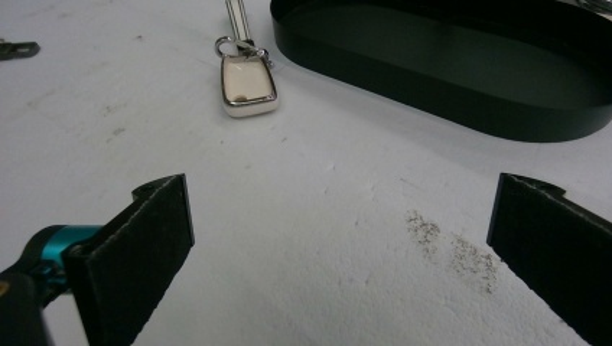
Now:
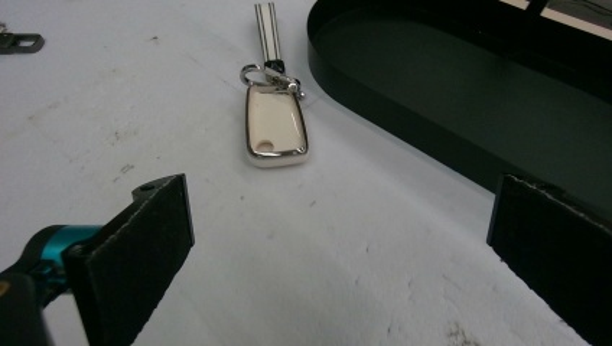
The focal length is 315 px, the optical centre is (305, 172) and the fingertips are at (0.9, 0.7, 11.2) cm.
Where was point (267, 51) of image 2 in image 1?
[238, 32]
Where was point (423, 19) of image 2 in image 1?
[373, 1]
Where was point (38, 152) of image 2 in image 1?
[37, 127]
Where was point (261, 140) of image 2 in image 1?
[236, 95]
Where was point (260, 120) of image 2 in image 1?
[234, 81]
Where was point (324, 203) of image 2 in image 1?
[294, 138]
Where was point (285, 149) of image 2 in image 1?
[256, 97]
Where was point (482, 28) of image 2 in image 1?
[423, 2]
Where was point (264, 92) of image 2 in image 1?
[237, 62]
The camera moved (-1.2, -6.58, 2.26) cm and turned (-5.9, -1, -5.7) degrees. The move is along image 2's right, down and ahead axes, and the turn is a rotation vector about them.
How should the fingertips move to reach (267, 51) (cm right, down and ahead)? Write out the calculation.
Match in image 1: (238, 32)
Lens distortion: small
Without the rotation = (238, 32) rotated by (5.9, 1, 5.7) degrees = (257, -14)
Disparity in y = -14 - 51 = -65 px
Pixels from centre = -14 - 172 = -186 px
Depth = (focal length * move down - pixels from centre * move ahead) / disparity = (315 * (-6.58) - (-186) * 2.26) / (-65) = (-2072.7 - (-420.36)) / (-65) = -1652.34 / (-65) = 25.4 cm
Right of the camera = (x - centre x) * depth / focal length = (267 - 305) * 25.4 / 315 = -3.1 cm
Down from the camera = (y - centre y) * depth / focal length = (51 - 172) * 25.4 / 315 = -9.8 cm
Offset = (right, down, depth) - fingertips = (-3.1, -9.8, 25.4) - (0.9, 0.7, 11.2) = (-4.0, -10.5, 14.2) cm
Between the fingers? no
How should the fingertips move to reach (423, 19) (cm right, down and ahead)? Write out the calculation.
Match in image 1: (373, 1)
Lens distortion: small
Without the rotation = (373, 1) rotated by (5.9, 1, 5.7) degrees = (403, -36)
Disparity in y = -36 - 19 = -55 px
Pixels from centre = -36 - 172 = -208 px
Depth = (focal length * move down - pixels from centre * move ahead) / disparity = (315 * (-6.58) - (-208) * 2.26) / (-55) = (-2072.7 - (-470.08)) / (-55) = -1602.62 / (-55) = 29.1 cm
Right of the camera ≈ 11.0 cm
Down from the camera ≈ -14.3 cm
Offset = (right, down, depth) - fingertips = (11.0, -14.3, 29.1) - (0.9, 0.7, 11.2) = (10.1, -15.0, 17.9) cm
Between the fingers? no
